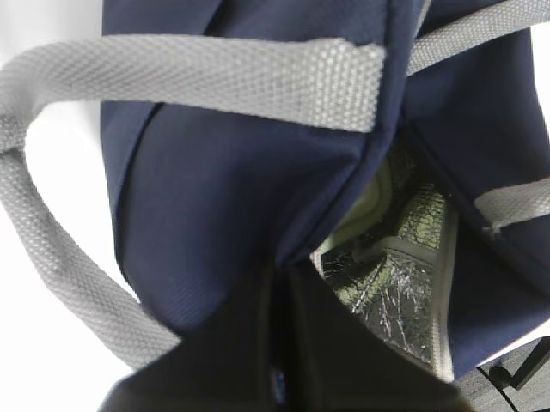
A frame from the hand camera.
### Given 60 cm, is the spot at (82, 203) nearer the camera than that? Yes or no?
Yes.

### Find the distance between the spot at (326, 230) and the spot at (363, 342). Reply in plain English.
The vector from the spot at (326, 230) to the spot at (363, 342) has a length of 3.9 cm.

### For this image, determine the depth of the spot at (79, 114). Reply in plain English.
Looking through the camera, the spot at (79, 114) is about 27.3 cm away.

